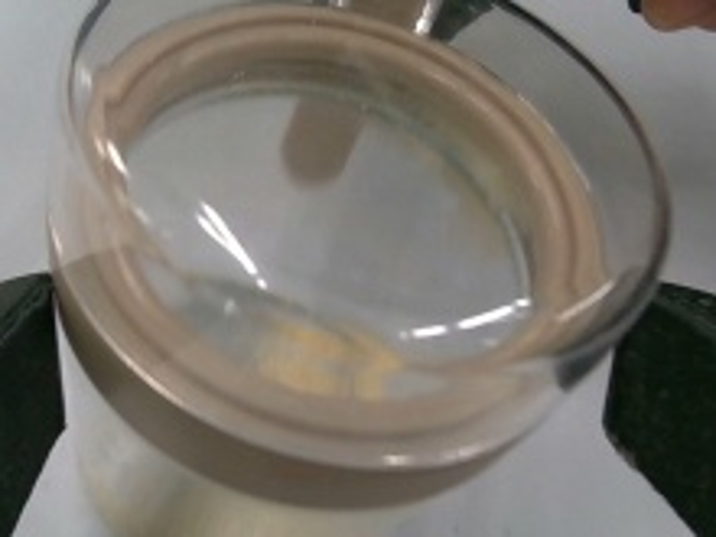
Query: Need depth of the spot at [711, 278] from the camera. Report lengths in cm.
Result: 24.8 centimeters
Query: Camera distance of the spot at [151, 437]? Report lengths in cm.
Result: 7.3 centimeters
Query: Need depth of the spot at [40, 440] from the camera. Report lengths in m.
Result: 0.087 meters
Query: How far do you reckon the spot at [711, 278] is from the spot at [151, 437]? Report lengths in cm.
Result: 22.2 centimeters
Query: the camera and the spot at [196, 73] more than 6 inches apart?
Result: no
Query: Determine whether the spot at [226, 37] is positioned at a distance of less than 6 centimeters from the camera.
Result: no
